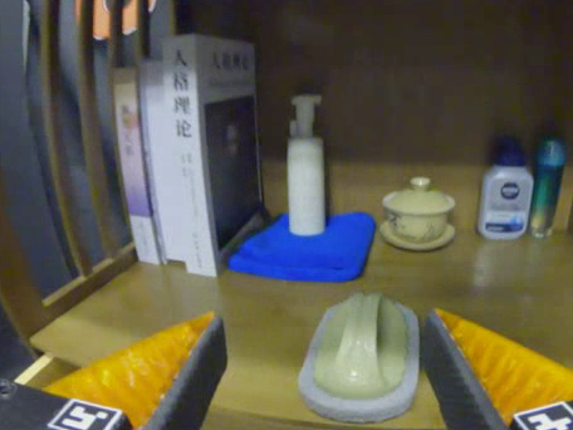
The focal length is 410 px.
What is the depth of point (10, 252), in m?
0.24
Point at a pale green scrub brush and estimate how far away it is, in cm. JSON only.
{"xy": [358, 357], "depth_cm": 21.0}
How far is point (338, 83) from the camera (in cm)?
49.0
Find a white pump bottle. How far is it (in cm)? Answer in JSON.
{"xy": [305, 169], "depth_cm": 47.1}
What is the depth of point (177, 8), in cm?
47.1
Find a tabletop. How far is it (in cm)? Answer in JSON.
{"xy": [549, 294], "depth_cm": 33.1}
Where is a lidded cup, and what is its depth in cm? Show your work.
Pixel: (417, 213)
Endpoints: (384, 212), (453, 215)
Size in the image = sqrt((453 - 384)^2 + (215 - 212)^2) = 69 px
True size ≈ 7.8 cm
Depth = focal length * true size / size in the image = 410 * 7.8 / 69 = 46.3 cm
